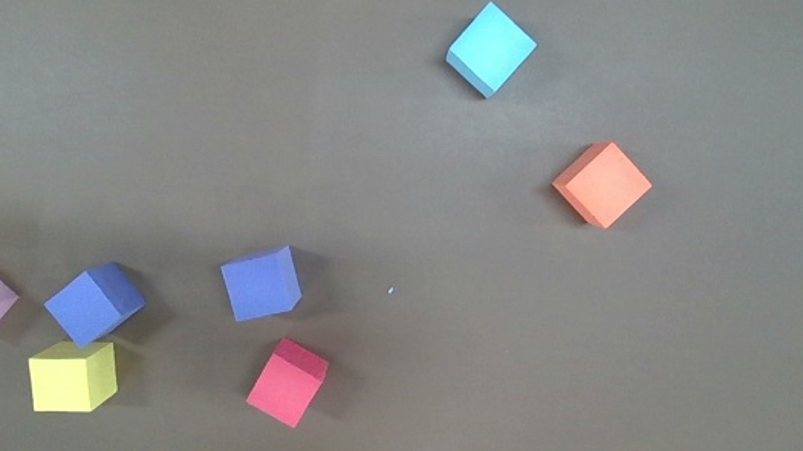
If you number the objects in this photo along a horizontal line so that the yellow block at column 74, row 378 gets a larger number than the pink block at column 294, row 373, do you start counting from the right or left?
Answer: right
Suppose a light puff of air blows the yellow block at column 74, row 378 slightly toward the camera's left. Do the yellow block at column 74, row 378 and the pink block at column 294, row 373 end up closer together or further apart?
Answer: further apart
